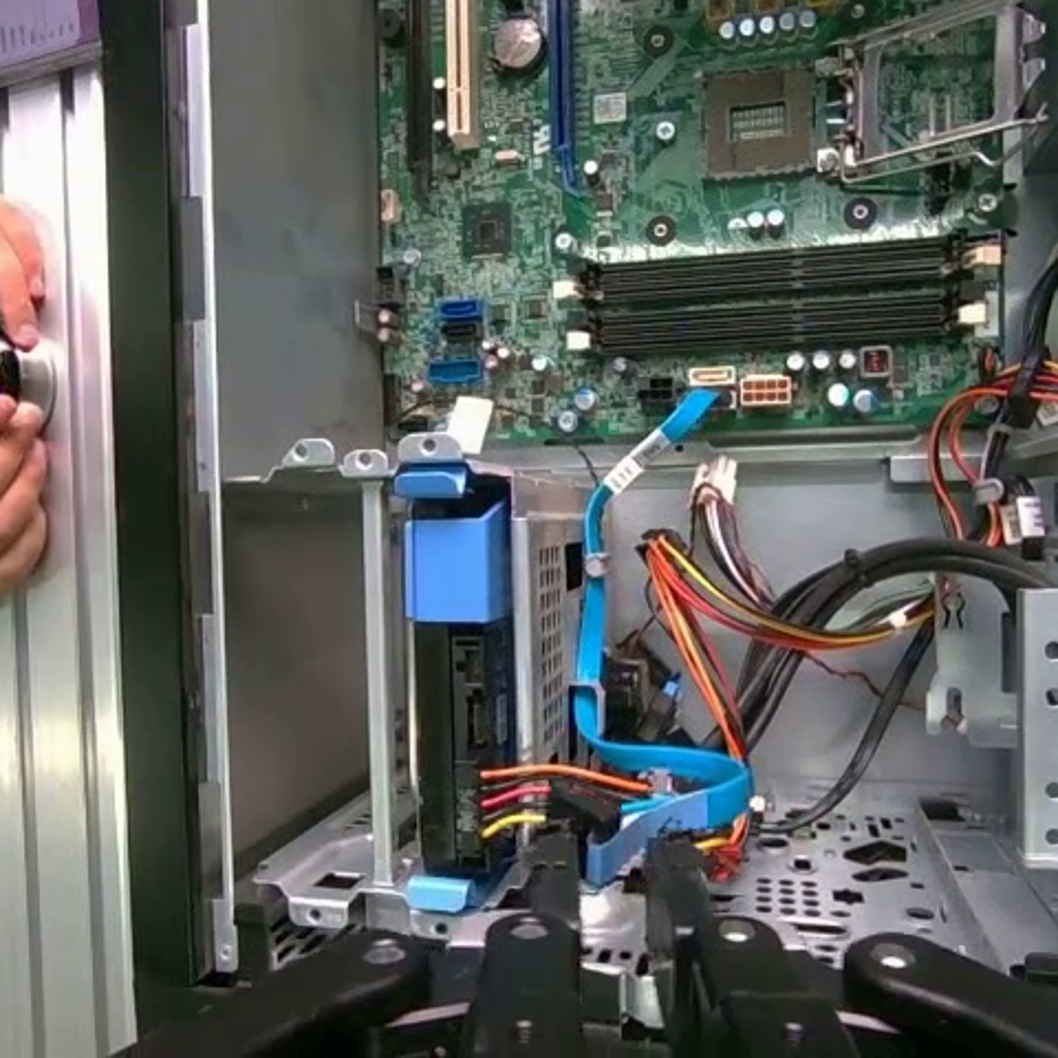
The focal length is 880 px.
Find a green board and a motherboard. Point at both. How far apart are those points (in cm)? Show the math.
Green board: at (499, 192), depth ≈ 36.6 cm
Motherboard: at (646, 199), depth ≈ 35.1 cm
Difference across the image ≈ 6.1 cm
Depth difference = 36.6 - 35.1 = 1.5 cm
Straight-line distance = √(difference across the image² + depth difference²) = √(6.1² + 1.5²) = 6.3 cm
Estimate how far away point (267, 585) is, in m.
0.298
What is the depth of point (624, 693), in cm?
32.9
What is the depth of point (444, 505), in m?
0.227
